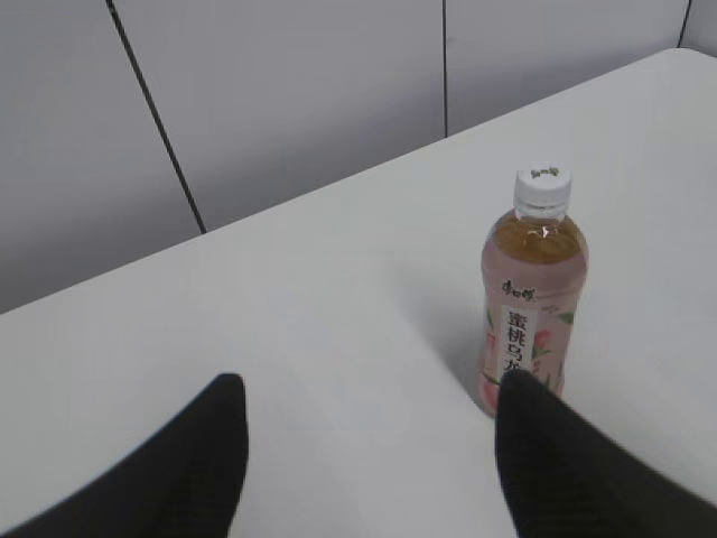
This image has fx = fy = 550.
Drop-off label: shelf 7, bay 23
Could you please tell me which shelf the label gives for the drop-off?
The label gives shelf 7.
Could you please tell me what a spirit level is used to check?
Whether a surface is level
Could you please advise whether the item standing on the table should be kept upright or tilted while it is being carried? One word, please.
Upright
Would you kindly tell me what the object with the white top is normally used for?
Holding a drink
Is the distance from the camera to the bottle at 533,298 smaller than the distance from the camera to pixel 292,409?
Yes.
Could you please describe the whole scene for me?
A pinkish plastic bottle with Chinese writing on its label stands on a plain white surface. Two dark, blurry gripper fingers reach in from the bottom of the view. Behind the surface is a grey panelled background with dark vertical seams.
